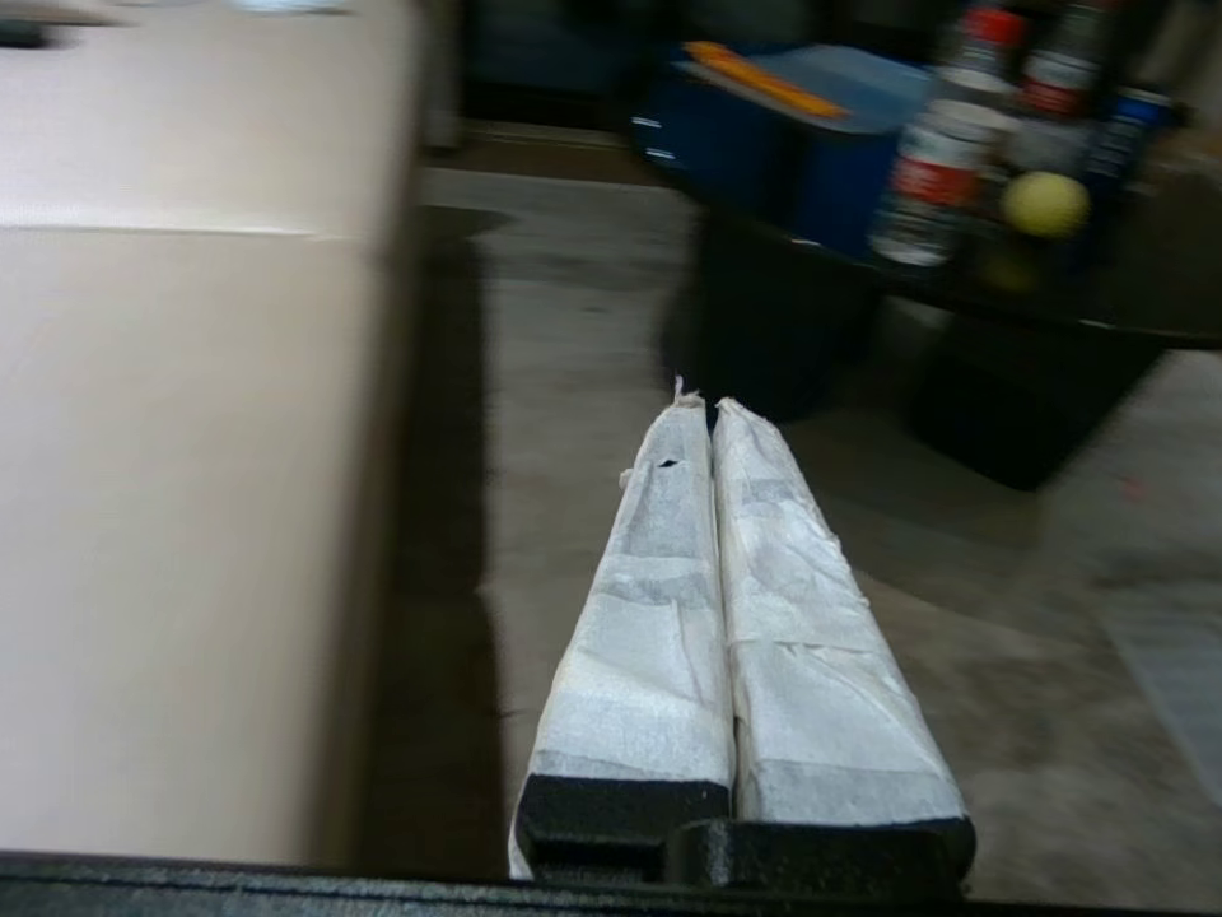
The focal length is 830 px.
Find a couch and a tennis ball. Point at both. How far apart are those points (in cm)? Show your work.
Couch: at (116, 224), depth ≈ 64.5 cm
Tennis ball: at (1044, 199), depth ≈ 84.1 cm
Gap in the image plane ≈ 83.4 cm
Depth gap = 84.1 - 64.5 = 19.6 cm
Straight-line distance = sqrt(gap in the image plane^2 + depth gap^2) = sqrt(83.4^2 + 19.6^2) = 85.7 cm
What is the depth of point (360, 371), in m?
0.550
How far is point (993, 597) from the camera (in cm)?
107.8
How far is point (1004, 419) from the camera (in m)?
1.205
